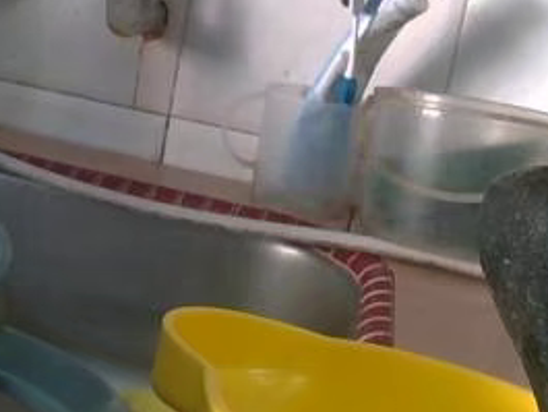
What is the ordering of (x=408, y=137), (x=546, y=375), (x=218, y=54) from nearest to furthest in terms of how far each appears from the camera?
(x=546, y=375) → (x=408, y=137) → (x=218, y=54)

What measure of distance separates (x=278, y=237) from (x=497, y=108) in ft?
0.498

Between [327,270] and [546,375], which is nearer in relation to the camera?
[546,375]

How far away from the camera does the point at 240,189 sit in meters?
0.601

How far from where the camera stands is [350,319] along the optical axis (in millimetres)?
468

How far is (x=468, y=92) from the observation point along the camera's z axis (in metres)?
0.598

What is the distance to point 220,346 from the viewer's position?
21.6 centimetres

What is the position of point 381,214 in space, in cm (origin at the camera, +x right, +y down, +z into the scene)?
(6.2, 0.4, 51.3)

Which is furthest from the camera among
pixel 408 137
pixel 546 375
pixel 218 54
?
pixel 218 54

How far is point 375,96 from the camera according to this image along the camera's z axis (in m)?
0.517

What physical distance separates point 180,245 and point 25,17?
22.8 centimetres

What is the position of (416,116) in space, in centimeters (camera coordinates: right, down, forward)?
(8.0, -5.1, 49.0)

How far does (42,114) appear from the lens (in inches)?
25.17

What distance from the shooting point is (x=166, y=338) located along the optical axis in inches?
7.79

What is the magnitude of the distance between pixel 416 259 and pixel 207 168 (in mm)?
188

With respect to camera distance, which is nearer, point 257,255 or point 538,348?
point 538,348

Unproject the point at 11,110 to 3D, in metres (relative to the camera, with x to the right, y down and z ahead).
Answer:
(-0.209, -0.075, 0.643)

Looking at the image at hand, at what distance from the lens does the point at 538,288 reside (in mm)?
94

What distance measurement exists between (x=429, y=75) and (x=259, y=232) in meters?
0.171

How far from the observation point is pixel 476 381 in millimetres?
229

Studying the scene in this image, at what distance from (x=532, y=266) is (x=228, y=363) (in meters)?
0.132

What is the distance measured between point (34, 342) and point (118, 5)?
425mm
